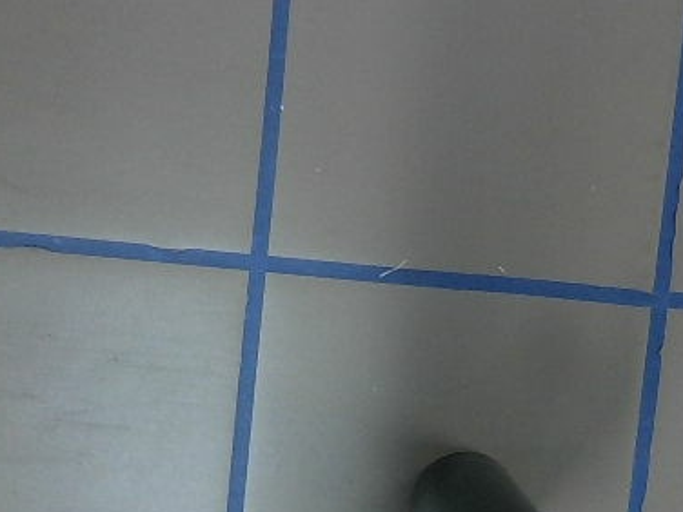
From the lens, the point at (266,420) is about 50 centimeters away.
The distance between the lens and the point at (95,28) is 51 centimeters.
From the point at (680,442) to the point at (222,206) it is 31 centimeters.
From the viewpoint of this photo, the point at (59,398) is 51 centimeters away.
